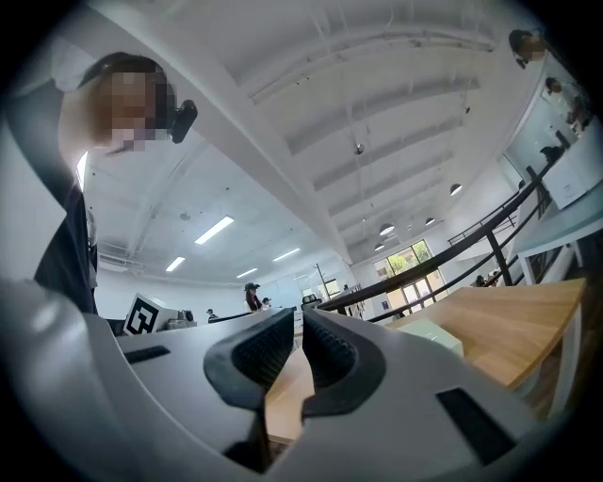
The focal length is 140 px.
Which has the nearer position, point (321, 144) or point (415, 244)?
point (321, 144)

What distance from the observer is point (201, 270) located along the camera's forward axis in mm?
5727

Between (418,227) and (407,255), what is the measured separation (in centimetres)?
158.9

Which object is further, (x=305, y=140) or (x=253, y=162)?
(x=305, y=140)

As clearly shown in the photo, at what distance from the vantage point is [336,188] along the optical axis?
415.6 cm

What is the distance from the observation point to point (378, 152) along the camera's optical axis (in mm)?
3237

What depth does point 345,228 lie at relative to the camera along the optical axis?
6359 mm

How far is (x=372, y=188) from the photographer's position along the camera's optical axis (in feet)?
15.024

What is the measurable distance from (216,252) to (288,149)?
4.724 meters

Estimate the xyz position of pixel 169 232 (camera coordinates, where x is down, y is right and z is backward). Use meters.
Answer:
(-0.207, -3.827, -3.363)

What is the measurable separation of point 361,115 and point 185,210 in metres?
4.425

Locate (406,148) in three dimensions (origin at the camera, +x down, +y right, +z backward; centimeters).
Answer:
(-259.4, 303.7, -305.7)

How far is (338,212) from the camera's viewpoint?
5.005 meters

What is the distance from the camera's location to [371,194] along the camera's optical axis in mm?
4600

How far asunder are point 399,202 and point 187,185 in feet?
24.151

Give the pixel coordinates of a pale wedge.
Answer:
[435, 336]

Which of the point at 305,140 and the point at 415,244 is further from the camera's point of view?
the point at 415,244

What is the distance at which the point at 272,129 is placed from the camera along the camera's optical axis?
6.830ft
